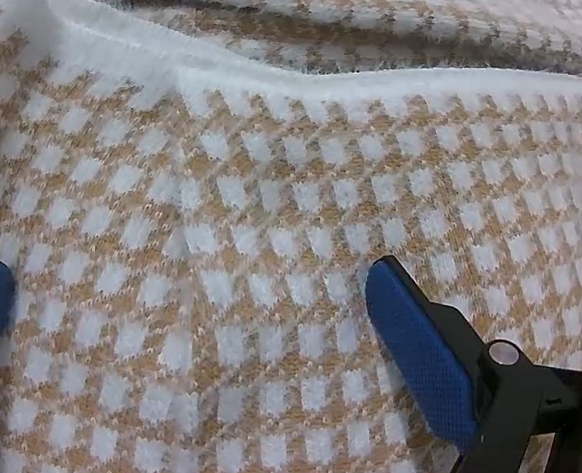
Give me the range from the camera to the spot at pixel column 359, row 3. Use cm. Depth: 12.7 cm.
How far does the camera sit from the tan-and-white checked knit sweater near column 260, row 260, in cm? The camera is 11.0 cm from the tan-and-white checked knit sweater near column 260, row 260.
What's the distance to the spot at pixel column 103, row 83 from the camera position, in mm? Looks like 111 mm.
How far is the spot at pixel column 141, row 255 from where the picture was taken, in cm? The spot at pixel column 141, row 255 sits about 10.5 cm away.
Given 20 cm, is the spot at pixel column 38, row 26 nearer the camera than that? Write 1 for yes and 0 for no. 1
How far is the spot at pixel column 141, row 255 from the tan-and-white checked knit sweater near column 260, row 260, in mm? They're about 29 mm apart.
